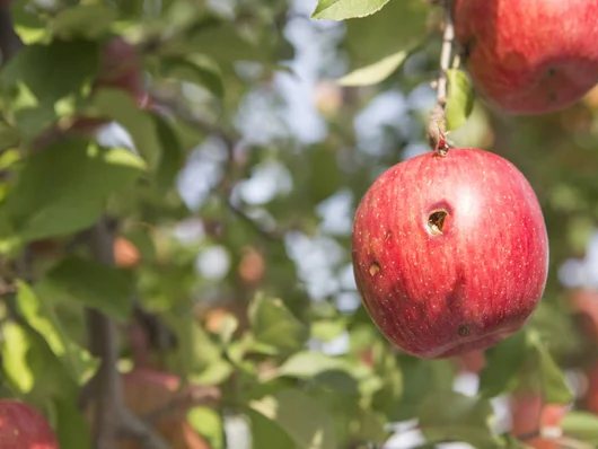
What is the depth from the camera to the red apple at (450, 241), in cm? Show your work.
Opposite edges: (450, 148), (449, 357)
Actual span across the line of sight ≈ 7.5 cm
Apparent span = sqrt((450 - 449)^2 + (357 - 148)^2) = 209 px
Focal length ≈ 2240 px
Depth = focal length * actual span / apparent span = 2240 * 7.5 / 209 = 80.4 cm
